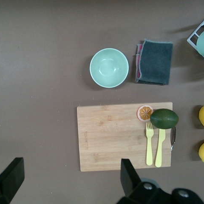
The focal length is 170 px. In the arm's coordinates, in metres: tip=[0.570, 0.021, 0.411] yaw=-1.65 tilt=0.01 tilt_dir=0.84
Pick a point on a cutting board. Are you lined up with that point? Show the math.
Cutting board: at (117, 136)
Going straight down, the gripper lands at: (81, 107)
Error right in the picture ≈ 0.126 m
Error up in the picture ≈ -0.104 m
Picture right, in the arm's axes = (cos(yaw), sin(yaw)) = (cos(-1.65), sin(-1.65)) = (-0.079, -0.997)
Picture up, in the arm's axes = (-sin(yaw), cos(yaw)) = (0.997, -0.079)
Move = error right × picture right + error up × picture up = 0.126 × (-0.079, -0.997) + (-0.104) × (0.997, -0.079) = (-0.114, -0.117) m
New position = tip + move = (0.570, 0.021) + (-0.114, -0.117) = (0.456, -0.096) m
Distance to move = √((-0.114)² + (-0.117)²) = 0.163 m
Lined up (within 0.02 m)? 0.163 ≥ 0.02, so no
